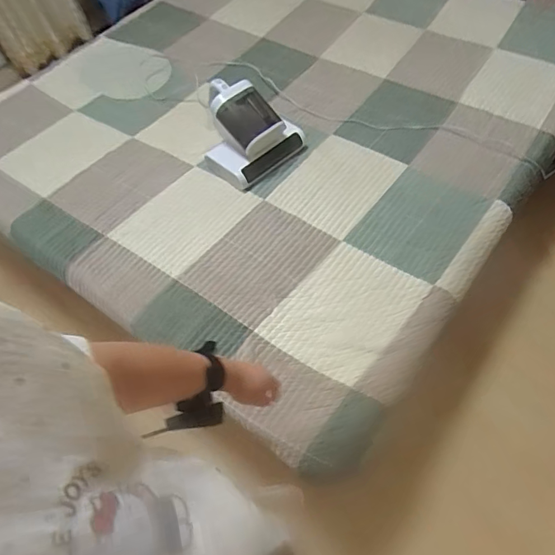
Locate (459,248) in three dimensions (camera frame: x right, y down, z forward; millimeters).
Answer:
(475, -74, 1040)

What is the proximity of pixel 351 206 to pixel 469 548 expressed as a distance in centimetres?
105.4

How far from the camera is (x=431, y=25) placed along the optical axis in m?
1.67

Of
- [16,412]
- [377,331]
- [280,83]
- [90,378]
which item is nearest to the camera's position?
[16,412]

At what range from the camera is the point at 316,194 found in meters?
1.22

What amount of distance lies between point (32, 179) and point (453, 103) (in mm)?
1472

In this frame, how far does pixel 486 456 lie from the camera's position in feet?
3.93

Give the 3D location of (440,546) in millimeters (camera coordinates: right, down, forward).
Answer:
(491, 808, 1158)

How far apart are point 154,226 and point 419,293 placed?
741mm

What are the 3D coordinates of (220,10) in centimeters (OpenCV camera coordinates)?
(-23.6, -117.3, 194.2)

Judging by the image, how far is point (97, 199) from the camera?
1253mm

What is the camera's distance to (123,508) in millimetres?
219

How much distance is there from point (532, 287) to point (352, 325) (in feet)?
2.84

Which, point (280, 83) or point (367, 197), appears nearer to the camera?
point (367, 197)

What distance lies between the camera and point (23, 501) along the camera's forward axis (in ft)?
0.62

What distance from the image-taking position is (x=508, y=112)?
4.258 ft

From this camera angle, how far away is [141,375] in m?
0.42

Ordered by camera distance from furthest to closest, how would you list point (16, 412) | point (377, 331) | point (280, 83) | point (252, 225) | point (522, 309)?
point (280, 83) → point (522, 309) → point (252, 225) → point (377, 331) → point (16, 412)

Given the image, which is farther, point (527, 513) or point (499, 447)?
point (499, 447)

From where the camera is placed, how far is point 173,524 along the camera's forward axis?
229 millimetres

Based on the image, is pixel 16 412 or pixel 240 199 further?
pixel 240 199

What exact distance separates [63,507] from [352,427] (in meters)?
0.73

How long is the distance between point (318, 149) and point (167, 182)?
1.536ft
